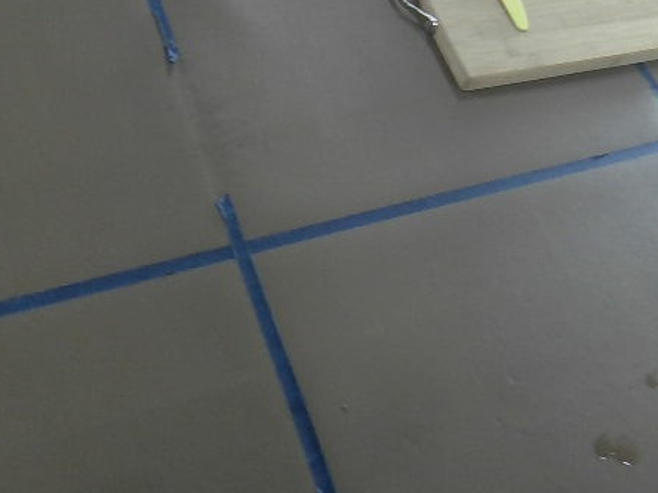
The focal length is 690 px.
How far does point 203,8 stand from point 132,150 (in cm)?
14.0

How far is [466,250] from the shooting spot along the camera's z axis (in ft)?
1.59

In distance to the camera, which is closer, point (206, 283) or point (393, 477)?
point (393, 477)

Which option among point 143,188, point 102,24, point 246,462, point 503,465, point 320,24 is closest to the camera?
point 246,462

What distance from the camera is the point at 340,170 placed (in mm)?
493

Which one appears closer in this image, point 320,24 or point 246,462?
point 246,462

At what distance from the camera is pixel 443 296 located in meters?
0.47

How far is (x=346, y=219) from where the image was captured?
1.563 ft

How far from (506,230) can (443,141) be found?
0.08 metres

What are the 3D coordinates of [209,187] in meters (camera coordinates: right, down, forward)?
(-0.080, -0.040, 0.468)

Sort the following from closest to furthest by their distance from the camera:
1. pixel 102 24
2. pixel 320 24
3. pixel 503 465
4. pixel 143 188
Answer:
pixel 503 465, pixel 143 188, pixel 102 24, pixel 320 24

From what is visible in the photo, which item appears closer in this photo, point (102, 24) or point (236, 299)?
point (236, 299)

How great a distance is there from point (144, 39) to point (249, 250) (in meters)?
0.18

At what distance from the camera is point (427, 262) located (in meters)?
0.47

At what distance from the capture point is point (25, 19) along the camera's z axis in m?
0.50

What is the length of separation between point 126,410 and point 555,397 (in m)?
0.27

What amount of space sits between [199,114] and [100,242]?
0.12 meters

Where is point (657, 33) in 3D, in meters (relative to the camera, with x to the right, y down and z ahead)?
(0.295, -0.192, 0.602)

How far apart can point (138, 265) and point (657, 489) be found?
35.8 cm

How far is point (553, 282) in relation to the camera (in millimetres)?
487

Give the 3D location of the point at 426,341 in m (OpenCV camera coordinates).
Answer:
(0.063, 0.062, 0.449)

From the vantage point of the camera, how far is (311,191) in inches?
18.94

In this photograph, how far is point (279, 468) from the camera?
1.305 feet
